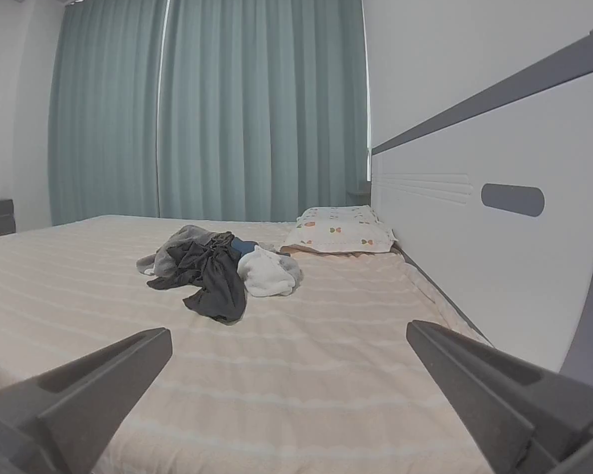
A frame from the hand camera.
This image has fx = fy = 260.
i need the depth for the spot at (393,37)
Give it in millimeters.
881mm
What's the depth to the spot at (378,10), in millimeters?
1063mm
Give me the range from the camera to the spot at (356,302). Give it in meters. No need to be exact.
0.62m
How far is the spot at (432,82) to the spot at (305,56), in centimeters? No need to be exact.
144cm
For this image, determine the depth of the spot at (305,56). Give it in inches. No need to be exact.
65in
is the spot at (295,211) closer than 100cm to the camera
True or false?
false
